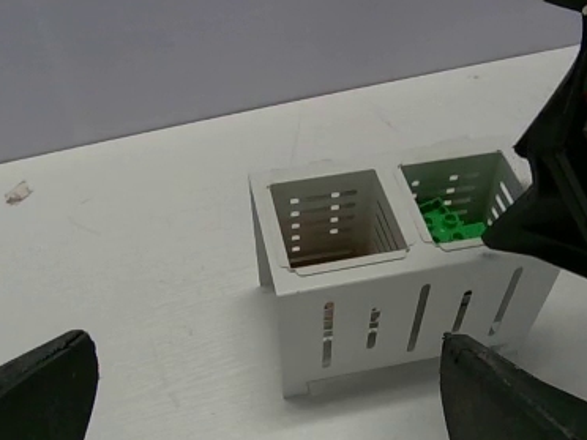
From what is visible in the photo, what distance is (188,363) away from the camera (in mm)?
474

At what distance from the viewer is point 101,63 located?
59.5cm

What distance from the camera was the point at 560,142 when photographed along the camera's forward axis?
26.3cm

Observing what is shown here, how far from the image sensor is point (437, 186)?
0.453m

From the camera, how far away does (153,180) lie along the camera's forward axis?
612mm

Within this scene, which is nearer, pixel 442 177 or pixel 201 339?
pixel 442 177

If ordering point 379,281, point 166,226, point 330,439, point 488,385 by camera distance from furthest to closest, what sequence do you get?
1. point 166,226
2. point 330,439
3. point 379,281
4. point 488,385

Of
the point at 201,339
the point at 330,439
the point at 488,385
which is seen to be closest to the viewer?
the point at 488,385

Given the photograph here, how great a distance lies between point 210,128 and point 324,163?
0.260m

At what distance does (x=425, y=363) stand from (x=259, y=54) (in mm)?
351

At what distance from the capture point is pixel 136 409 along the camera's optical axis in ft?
1.474

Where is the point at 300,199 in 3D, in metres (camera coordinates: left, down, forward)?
(-0.005, -0.014, 0.436)

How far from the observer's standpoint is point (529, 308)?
16.89 inches

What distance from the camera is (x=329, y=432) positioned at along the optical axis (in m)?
0.434

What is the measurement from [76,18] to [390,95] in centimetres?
33.1

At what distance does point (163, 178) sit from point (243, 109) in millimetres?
128

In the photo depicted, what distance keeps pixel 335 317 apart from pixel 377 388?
0.102 metres

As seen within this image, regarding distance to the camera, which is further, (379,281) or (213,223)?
(213,223)

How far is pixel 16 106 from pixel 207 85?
185mm

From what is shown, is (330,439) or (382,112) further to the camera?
(382,112)

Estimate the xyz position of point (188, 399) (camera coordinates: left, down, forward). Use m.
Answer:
(0.079, 0.135, 0.454)

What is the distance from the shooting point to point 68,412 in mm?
129

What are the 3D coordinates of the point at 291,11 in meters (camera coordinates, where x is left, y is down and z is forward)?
(0.002, -0.200, 0.617)
